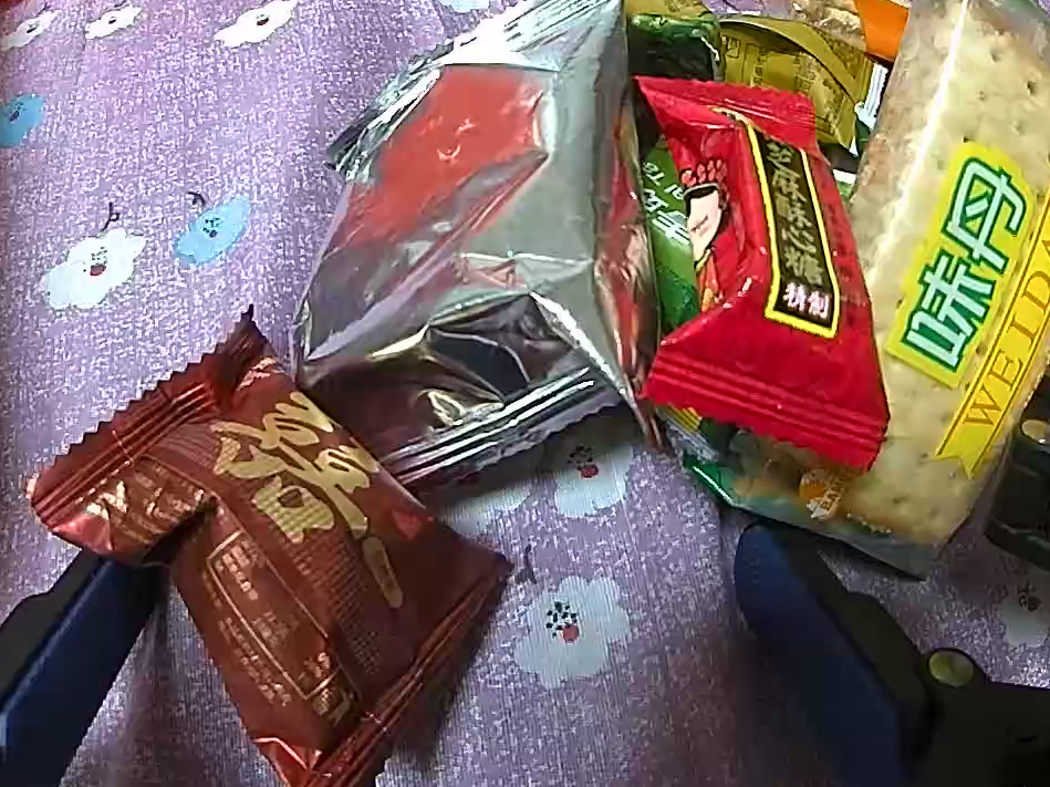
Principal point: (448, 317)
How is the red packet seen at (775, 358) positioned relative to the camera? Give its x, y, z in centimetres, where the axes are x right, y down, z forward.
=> 4.1, 0.5, 7.9
